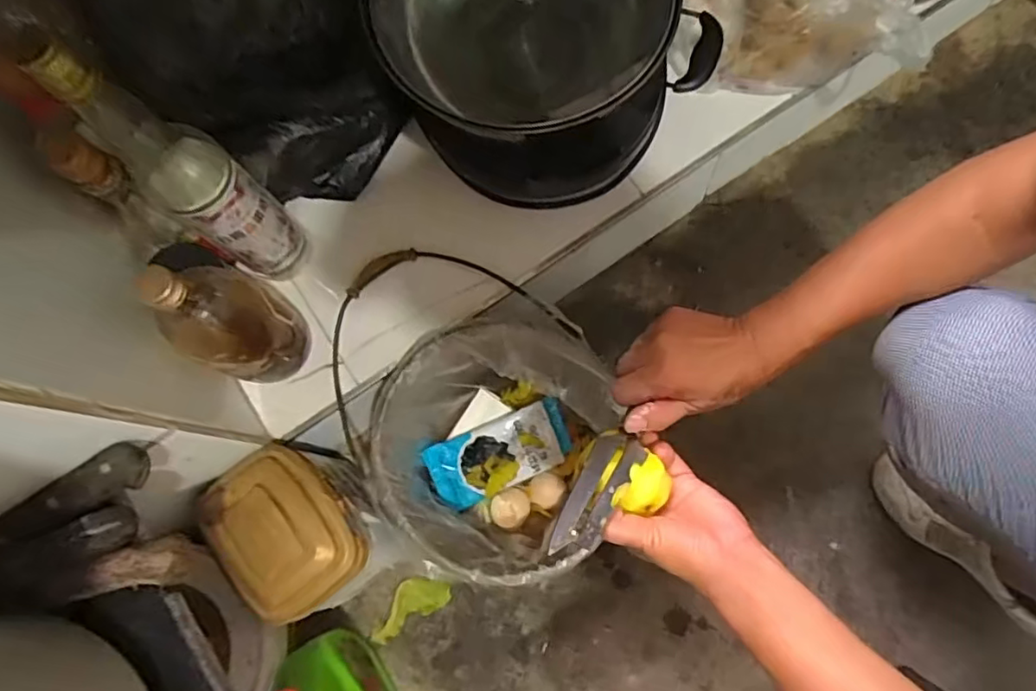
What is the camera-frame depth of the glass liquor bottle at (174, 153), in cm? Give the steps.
Edges: (18, 49), (302, 263)
Actual size across the line of sight ≈ 28.6 cm
Apparent size = √((302 − 18)² + (263 − 49)²) = 356 px
Focal length ≈ 600 px
Depth = focal length × actual size ÷ apparent size = 600 × 28.6 ÷ 356 = 48.2 cm
